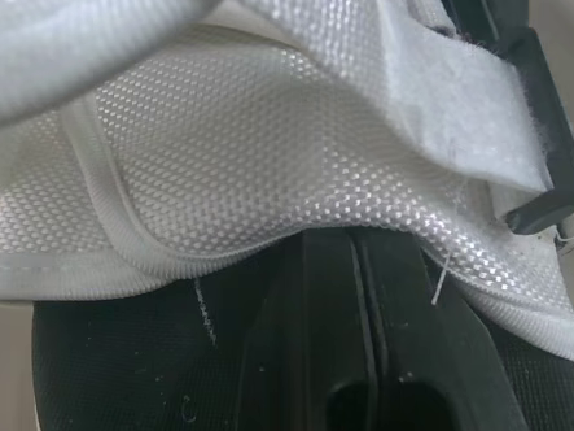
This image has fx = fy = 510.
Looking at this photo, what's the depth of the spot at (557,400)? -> Approx. 8.1 cm
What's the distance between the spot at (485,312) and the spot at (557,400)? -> Approx. 2.1 cm
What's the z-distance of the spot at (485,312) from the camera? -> Approx. 7.6 cm
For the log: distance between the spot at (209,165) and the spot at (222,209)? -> Approx. 0.8 cm
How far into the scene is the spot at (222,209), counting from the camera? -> Approx. 7.7 cm
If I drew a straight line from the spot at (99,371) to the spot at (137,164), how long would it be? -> Approx. 3.6 cm
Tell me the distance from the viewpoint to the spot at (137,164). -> Approx. 8.4 cm
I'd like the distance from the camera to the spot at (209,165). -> Approx. 7.9 cm
